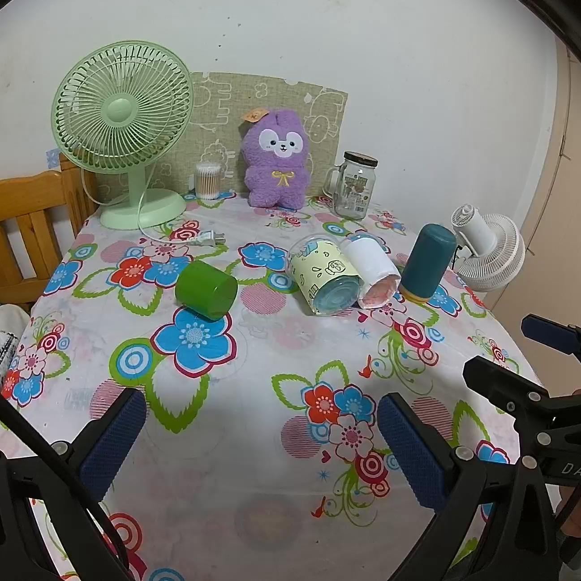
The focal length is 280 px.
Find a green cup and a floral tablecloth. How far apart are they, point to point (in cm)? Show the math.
Green cup: pixel (207, 290), depth ~ 26.2 cm
Floral tablecloth: pixel (258, 357), depth ~ 26.1 cm
Gap in the image plane ~ 8.1 cm
Depth gap = 26.2 - 26.1 = 0.1 cm
Straight-line distance = sqrt(gap in the image plane**2 + depth gap**2) = sqrt(8.1**2 + 0.1**2) = 8.1 cm
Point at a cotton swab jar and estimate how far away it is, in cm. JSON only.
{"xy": [208, 180], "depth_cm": 52.1}
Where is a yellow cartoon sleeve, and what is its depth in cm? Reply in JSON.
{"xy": [325, 277], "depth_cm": 27.5}
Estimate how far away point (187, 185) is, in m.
0.561
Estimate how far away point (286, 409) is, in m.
0.223
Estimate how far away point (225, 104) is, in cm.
45.2
